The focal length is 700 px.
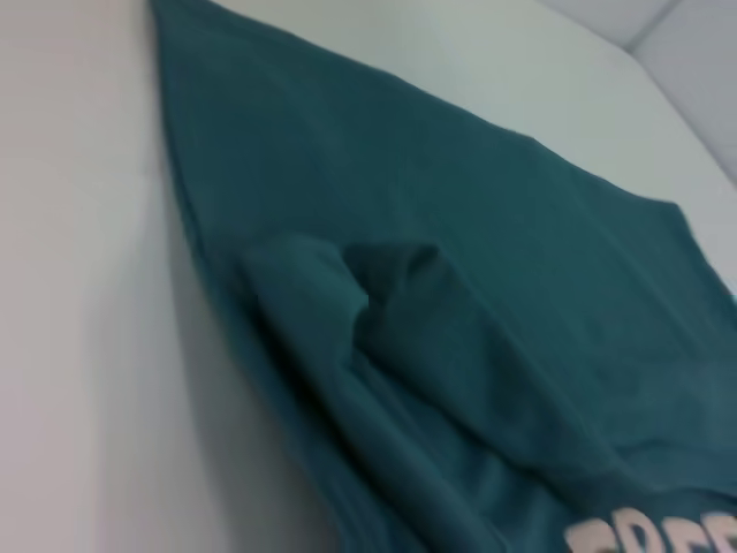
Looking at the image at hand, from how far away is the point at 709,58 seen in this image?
0.978 metres

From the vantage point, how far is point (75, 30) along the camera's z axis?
346mm

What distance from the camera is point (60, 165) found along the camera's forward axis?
283mm

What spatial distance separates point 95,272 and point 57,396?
0.180ft

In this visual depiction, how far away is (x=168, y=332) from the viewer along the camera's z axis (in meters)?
0.259

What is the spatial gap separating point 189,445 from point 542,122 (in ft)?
1.660

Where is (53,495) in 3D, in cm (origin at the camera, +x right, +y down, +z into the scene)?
(-8.7, 6.1, 20.1)

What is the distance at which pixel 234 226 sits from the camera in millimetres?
313

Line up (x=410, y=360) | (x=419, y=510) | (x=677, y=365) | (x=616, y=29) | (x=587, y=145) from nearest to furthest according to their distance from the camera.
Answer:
(x=419, y=510)
(x=410, y=360)
(x=677, y=365)
(x=587, y=145)
(x=616, y=29)

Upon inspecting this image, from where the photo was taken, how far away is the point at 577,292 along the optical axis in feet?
1.509

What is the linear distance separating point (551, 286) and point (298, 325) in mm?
220

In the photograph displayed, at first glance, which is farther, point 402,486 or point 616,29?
point 616,29

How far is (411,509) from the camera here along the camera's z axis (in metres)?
0.262

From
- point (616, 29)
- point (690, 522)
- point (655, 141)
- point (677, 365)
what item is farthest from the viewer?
point (616, 29)

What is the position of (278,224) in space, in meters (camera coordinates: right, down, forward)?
(-0.039, -0.027, 0.332)

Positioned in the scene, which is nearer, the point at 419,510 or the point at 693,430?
the point at 419,510

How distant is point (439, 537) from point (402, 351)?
0.273ft

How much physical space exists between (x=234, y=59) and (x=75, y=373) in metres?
0.238

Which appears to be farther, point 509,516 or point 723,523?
point 723,523

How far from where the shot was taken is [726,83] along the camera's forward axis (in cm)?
95.5

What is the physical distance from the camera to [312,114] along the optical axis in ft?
1.368

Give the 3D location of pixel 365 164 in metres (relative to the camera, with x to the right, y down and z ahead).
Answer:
(0.003, -0.069, 0.413)

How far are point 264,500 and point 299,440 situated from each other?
0.093 ft
